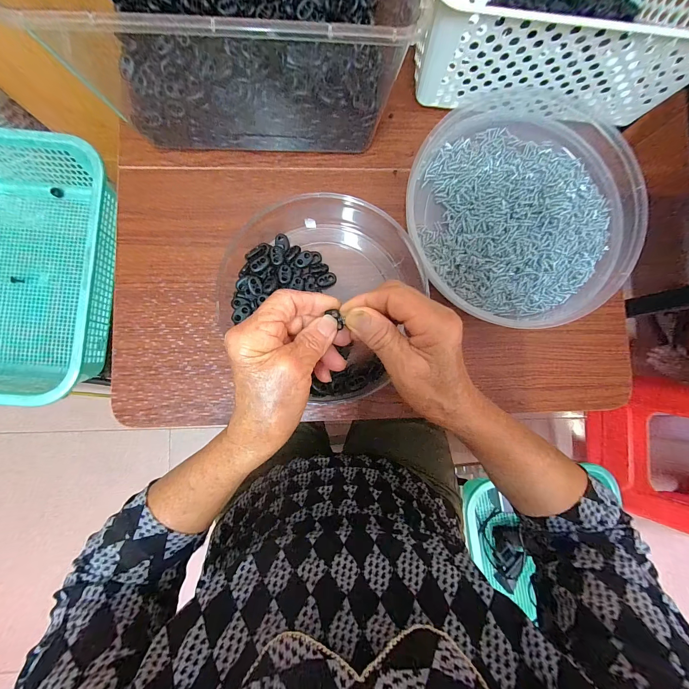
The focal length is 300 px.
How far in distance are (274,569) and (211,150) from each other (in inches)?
16.56

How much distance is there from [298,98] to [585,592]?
1.525 ft

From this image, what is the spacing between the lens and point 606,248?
1.049 ft

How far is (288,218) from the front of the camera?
0.331 meters

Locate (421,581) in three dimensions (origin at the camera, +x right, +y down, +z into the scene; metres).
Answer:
(0.056, 0.173, 0.219)

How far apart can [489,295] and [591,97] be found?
0.258 m

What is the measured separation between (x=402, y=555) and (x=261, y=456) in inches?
5.48

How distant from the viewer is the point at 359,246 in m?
0.344

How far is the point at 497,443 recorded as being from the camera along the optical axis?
226 mm

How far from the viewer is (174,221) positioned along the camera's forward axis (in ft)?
1.092

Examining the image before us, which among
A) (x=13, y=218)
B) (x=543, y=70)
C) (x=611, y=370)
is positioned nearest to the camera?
(x=543, y=70)

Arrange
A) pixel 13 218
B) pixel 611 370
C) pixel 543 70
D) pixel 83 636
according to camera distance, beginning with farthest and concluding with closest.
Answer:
pixel 13 218
pixel 611 370
pixel 543 70
pixel 83 636

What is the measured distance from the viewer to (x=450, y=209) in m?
0.326

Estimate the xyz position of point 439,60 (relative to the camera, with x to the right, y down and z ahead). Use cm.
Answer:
(9.6, -28.7, 30.3)

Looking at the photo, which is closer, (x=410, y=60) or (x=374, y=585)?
(x=374, y=585)

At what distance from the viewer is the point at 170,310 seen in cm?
32.8

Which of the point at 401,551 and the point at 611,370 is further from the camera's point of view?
the point at 611,370

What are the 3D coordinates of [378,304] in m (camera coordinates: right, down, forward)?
(0.023, -0.028, 0.210)

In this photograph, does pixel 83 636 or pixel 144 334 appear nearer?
pixel 83 636

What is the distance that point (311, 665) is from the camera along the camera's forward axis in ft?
0.538

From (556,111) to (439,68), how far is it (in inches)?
6.31

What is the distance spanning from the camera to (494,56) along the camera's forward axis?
0.294 meters

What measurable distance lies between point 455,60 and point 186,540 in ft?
1.650
